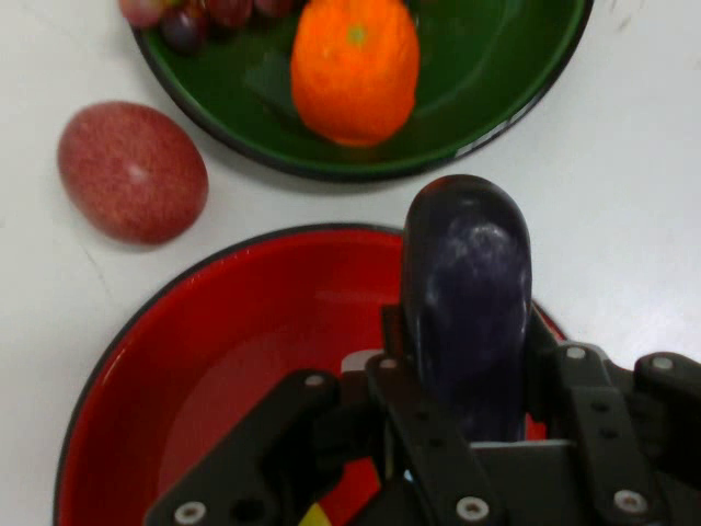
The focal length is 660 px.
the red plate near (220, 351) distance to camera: 31.4 cm
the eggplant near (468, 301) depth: 16.5 cm
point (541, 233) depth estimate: 31.9 cm
